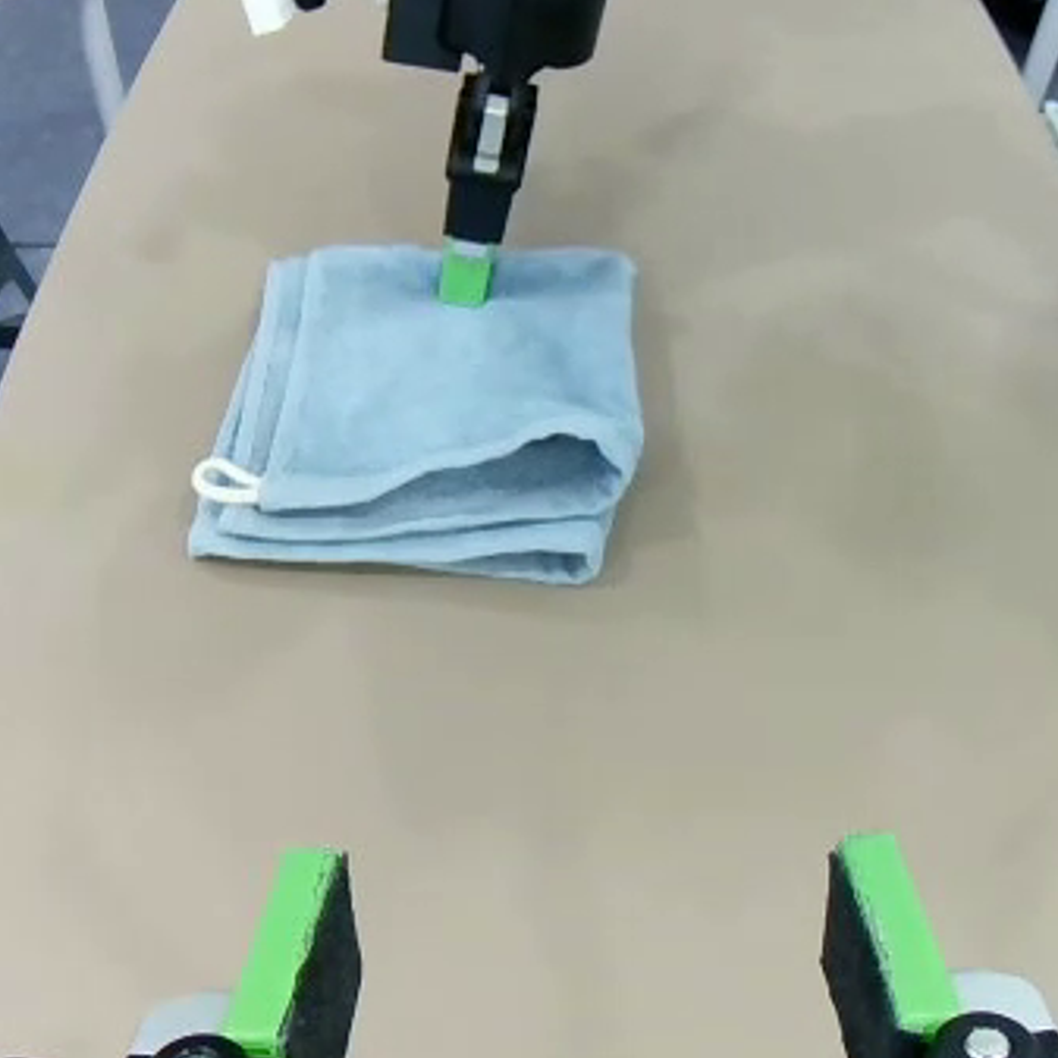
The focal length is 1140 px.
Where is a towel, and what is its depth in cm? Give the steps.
Pixel: (400, 425)
Endpoints: (238, 392), (638, 421)
Size in pixels = sqrt((638 - 238)**2 + (421 - 392)**2) = 401 px
Actual size ~ 18.6 cm
Distance from the camera = focal length * actual size / size in pixels = 1140 * 18.6 / 401 = 52.9 cm
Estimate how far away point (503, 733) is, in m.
0.427
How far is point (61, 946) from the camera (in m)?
0.369
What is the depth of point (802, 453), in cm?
50.8
